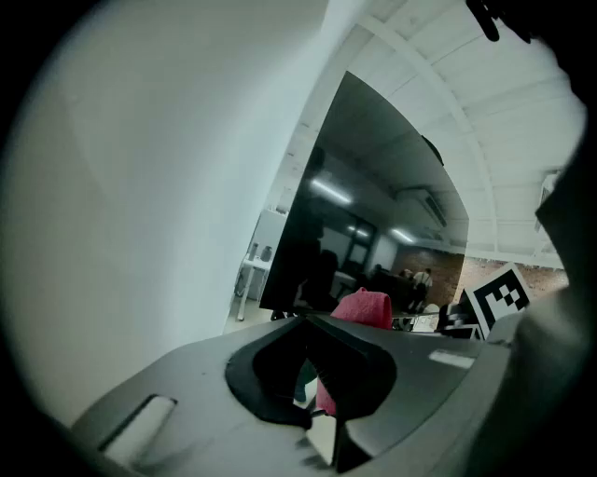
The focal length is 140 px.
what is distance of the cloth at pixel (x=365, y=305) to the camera about 13.7 centimetres
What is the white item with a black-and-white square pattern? It is a printed fiducial marker, like those used for camera tracking.
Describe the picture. A fisheye view from a gripper shows its black jaws in front of a pinkish-red item and a large dark reflective screen, in a room with a white ceiling.
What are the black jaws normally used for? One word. Gripping
